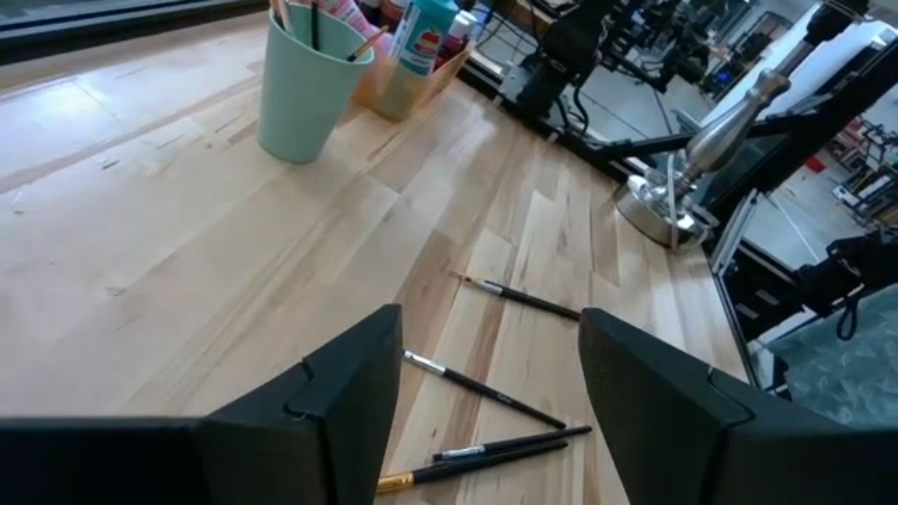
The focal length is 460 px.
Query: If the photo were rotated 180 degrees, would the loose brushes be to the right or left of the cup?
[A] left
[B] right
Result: [A]
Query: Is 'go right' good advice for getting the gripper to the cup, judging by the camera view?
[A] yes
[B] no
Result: [B]
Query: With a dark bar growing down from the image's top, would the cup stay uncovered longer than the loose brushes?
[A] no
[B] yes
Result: [A]
